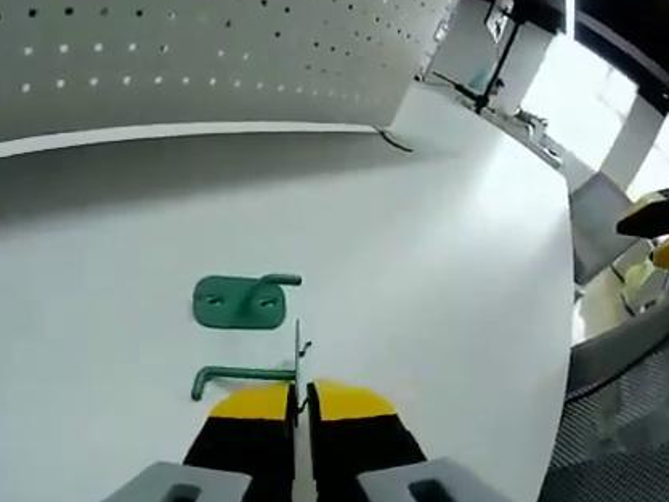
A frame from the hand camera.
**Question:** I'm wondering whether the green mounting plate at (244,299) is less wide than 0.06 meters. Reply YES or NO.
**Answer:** YES

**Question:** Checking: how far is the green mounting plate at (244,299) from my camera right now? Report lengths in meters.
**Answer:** Estimated at 0.154 meters.

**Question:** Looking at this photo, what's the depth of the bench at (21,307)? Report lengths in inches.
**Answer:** 4.4 inches, roughly.

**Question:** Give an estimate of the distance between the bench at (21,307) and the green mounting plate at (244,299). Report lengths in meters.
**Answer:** 0.107 meters

